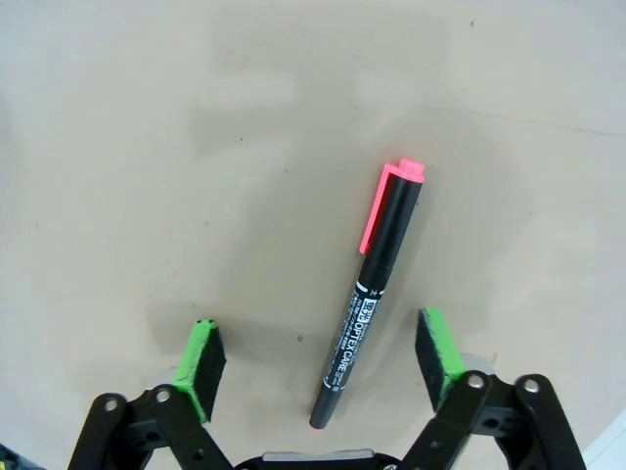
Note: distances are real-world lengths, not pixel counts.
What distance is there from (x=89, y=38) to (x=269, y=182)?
86mm

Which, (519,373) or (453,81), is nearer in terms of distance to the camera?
(453,81)

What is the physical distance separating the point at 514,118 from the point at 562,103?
2.6 cm

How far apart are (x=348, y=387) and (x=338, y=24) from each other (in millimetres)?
155

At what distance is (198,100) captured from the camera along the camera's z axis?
0.106 meters

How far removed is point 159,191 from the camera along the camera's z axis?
0.119 metres

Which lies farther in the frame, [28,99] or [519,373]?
[519,373]

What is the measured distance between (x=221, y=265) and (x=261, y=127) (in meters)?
0.054

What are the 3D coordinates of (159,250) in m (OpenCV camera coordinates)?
(-0.059, 0.003, 0.128)

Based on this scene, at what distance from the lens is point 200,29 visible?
0.314 feet

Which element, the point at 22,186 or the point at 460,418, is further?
the point at 22,186

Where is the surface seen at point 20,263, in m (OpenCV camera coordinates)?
(-0.142, 0.011, 0.129)

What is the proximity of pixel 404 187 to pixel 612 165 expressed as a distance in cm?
10.9

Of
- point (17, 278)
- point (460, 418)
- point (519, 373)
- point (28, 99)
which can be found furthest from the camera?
point (519, 373)

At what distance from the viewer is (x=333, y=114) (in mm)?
110

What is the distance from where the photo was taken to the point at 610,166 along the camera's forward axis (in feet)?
0.388

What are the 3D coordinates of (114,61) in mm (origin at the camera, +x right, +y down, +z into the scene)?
(-68, -62, 97)

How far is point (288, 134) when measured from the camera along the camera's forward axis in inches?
4.42

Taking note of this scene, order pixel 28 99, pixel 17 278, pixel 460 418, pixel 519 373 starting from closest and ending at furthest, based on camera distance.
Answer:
pixel 460 418 → pixel 28 99 → pixel 17 278 → pixel 519 373

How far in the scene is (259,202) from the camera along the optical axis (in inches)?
4.80

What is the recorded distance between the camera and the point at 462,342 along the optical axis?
155 mm

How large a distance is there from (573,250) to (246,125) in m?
0.152

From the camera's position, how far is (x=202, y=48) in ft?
0.323
